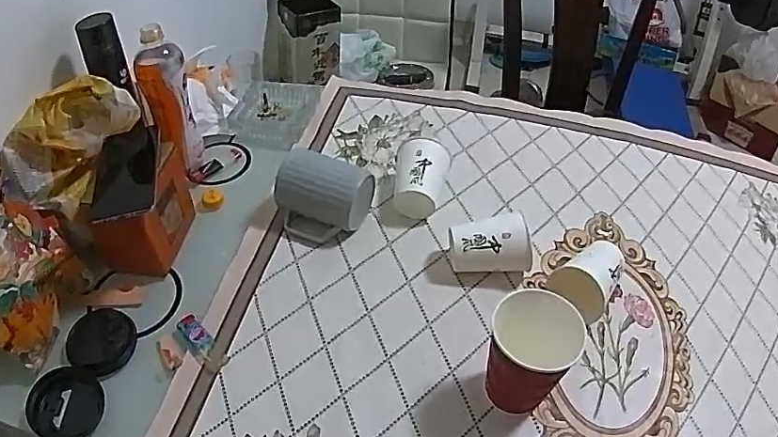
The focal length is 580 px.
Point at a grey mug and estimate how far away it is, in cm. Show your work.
Location: (326, 195)
Opposite edges: (275, 183), (367, 212)
Span in the image = sqrt((367 - 275)**2 + (212 - 183)**2) = 96 px
True span ~ 11.9 cm
Distance from the camera = focal length * true span / span in the image = 580 * 11.9 / 96 = 71.9 cm
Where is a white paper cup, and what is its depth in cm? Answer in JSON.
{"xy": [588, 279], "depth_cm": 57.5}
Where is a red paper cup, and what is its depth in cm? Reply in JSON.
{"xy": [536, 330], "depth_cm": 49.2}
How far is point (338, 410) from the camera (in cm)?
57.4
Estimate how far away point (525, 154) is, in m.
0.815
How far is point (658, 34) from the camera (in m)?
1.864
